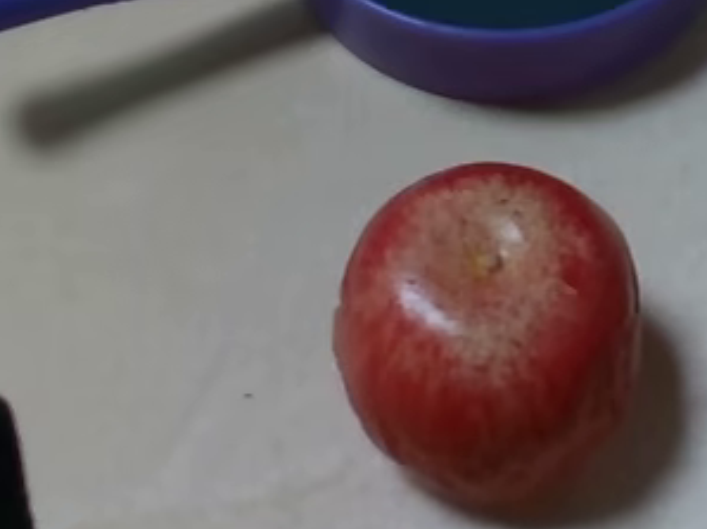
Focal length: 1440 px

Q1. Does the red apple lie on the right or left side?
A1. Right

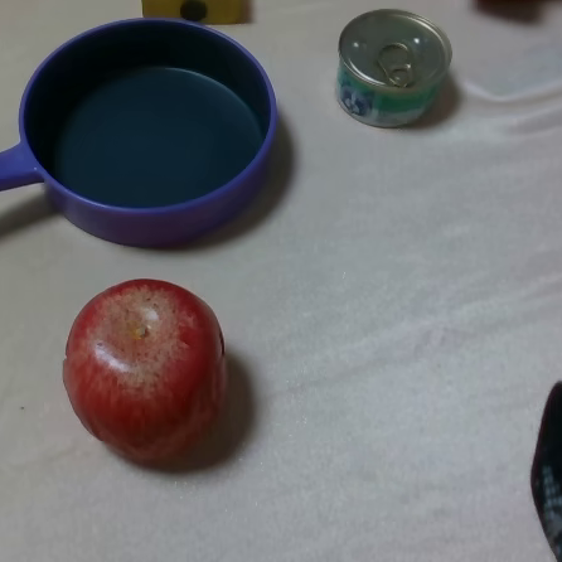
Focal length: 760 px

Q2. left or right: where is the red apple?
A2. Left

